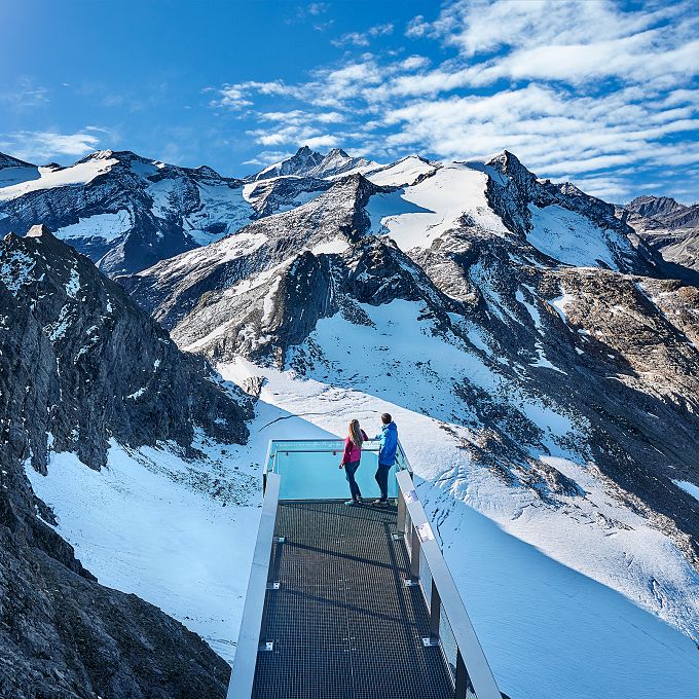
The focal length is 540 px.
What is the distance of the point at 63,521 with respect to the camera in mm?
12367

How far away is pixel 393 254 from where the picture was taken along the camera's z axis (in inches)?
1932

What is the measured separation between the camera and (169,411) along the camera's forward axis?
23.9m

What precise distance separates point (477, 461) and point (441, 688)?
2151cm

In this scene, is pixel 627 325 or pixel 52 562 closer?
pixel 52 562

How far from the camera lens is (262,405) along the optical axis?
3089 cm

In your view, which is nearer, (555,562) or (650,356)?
(555,562)

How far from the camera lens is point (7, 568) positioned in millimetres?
6625

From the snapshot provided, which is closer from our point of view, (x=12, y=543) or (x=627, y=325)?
(x=12, y=543)

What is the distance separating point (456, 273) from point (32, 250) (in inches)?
1879

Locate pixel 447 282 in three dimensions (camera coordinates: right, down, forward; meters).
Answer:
(10.87, -7.46, 59.56)

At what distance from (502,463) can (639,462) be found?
12253 millimetres

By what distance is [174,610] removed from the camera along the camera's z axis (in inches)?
461

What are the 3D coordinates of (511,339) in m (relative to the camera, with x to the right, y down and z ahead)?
(14.96, -0.90, 49.69)

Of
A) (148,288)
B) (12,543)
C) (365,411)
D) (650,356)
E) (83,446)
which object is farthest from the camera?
(148,288)

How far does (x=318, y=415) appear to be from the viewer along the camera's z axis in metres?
29.6

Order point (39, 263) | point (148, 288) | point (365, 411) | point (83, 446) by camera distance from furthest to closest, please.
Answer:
point (148, 288) > point (365, 411) > point (39, 263) > point (83, 446)

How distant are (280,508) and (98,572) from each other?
5139mm

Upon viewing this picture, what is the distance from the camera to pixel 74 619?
6980 mm

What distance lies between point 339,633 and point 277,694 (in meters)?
1.08

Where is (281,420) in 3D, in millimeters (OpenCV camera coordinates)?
(-3713, 3881, 29219)

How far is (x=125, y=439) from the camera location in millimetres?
20172

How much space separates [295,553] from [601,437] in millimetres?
32098
